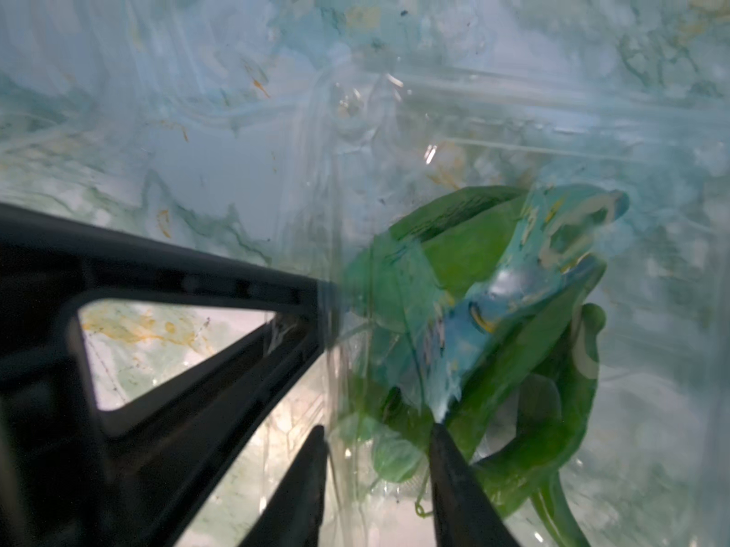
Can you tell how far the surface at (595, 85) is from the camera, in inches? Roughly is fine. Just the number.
6

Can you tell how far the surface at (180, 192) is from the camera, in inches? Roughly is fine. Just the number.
6

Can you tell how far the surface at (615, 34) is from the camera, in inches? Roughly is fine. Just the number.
6

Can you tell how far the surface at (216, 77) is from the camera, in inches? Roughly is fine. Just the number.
5

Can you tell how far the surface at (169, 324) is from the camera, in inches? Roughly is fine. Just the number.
6

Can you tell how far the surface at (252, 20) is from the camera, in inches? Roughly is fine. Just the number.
5

